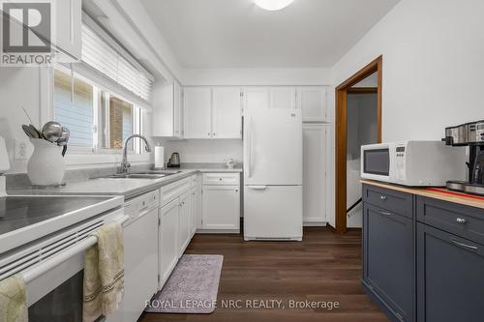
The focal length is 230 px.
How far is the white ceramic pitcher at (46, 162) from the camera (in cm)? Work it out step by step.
Opposite edges: (44, 139), (44, 186)
True span ≈ 24.9 cm
Apparent span = 186 - 139 = 47 px
Distance from the camera = focal length * true span / apparent span = 230 * 24.9 / 47 = 121.9 cm
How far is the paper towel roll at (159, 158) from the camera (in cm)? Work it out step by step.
Opposite edges: (159, 145), (159, 169)
True span ≈ 30.9 cm
Apparent span = 169 - 145 = 24 px
Distance from the camera = focal length * true span / apparent span = 230 * 30.9 / 24 = 296.1 cm
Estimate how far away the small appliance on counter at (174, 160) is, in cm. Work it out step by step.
Opposite edges: (173, 152), (173, 167)
True span ≈ 25.4 cm
Apparent span = 167 - 152 = 15 px
Distance from the camera = focal length * true span / apparent span = 230 * 25.4 / 15 = 389.5 cm
